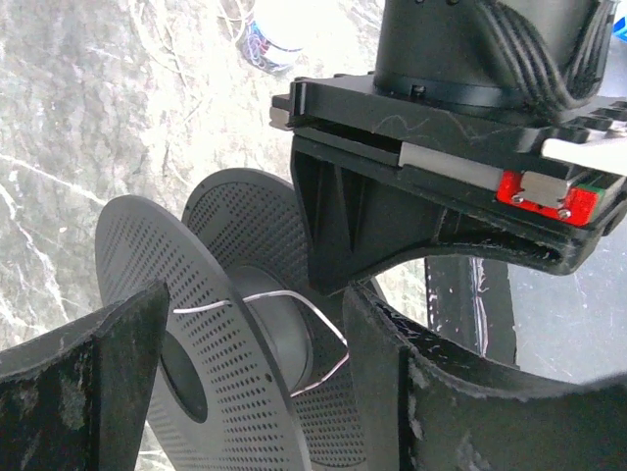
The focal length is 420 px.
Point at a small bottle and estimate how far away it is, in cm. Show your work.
Position in the image: (273, 39)
Opposite edges: (248, 23), (304, 46)
Size in the image = sqrt((304 - 248)**2 + (46 - 23)**2) = 61 px
Actual size ~ 5.7 cm
Distance = focal length * actual size / size in the image = 420 * 5.7 / 61 = 39.2 cm
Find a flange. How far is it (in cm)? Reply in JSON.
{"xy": [242, 216], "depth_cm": 23.9}
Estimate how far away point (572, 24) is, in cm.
9.8
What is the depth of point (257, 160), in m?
0.402
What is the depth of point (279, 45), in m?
0.391
